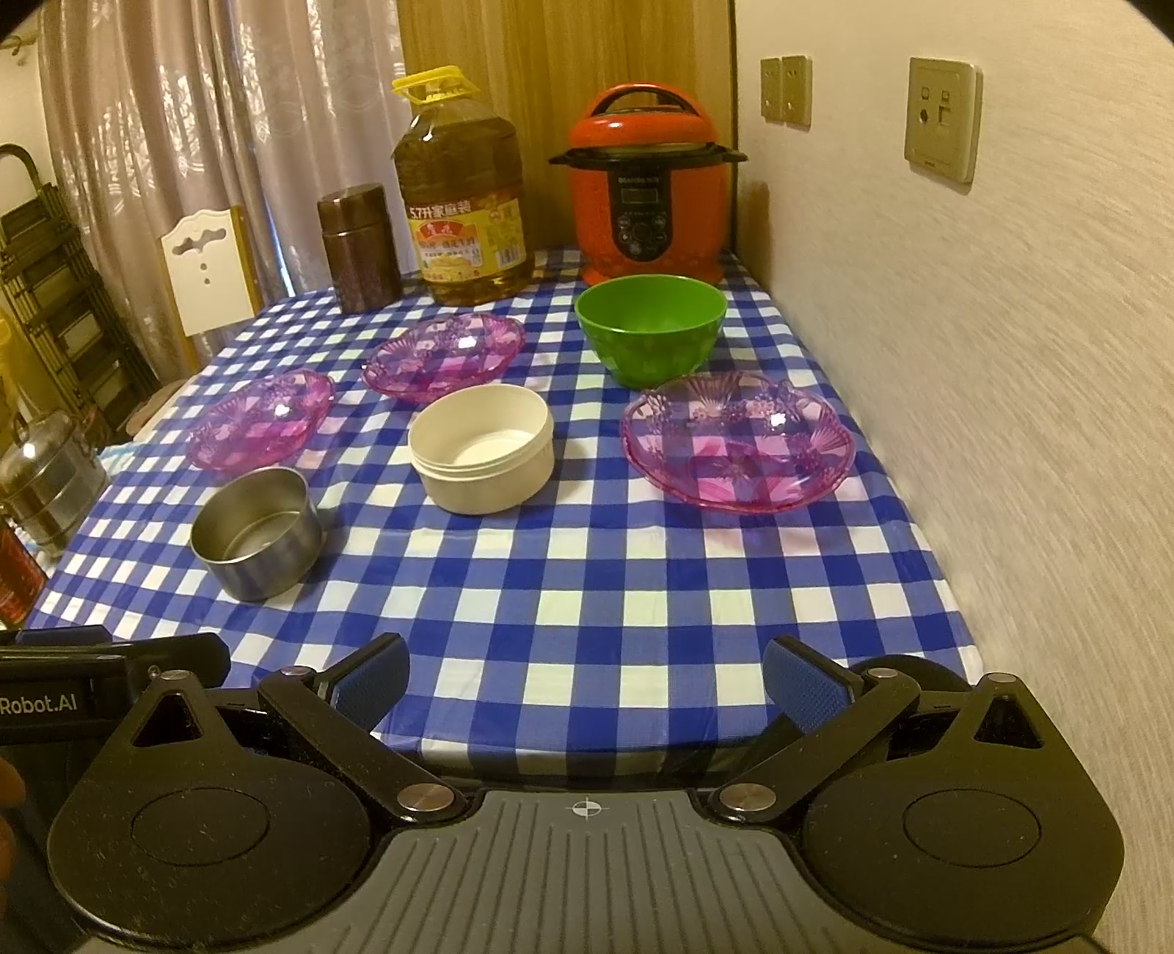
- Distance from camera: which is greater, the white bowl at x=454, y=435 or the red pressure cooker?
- The red pressure cooker.
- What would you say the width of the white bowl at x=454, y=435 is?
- 10.8 cm.
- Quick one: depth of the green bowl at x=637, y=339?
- 46.4 cm.
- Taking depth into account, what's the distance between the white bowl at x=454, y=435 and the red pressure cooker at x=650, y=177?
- 39.2 cm.
